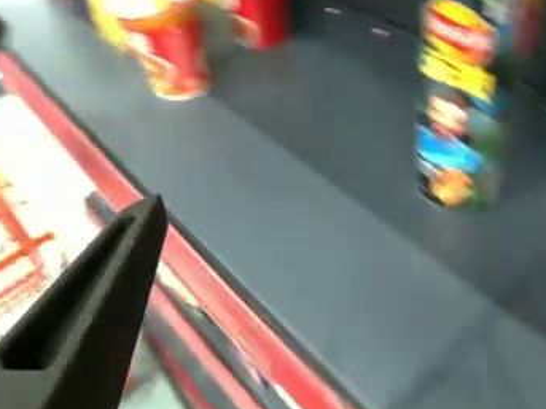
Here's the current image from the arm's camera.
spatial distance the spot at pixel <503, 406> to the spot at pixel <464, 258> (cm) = 11.8
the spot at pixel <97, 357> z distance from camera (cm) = 8.9
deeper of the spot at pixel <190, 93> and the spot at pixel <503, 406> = spot at pixel <190, 93>
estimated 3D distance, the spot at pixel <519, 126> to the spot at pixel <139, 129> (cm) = 38.1
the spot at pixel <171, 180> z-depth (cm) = 50.2
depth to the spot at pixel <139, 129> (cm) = 56.4
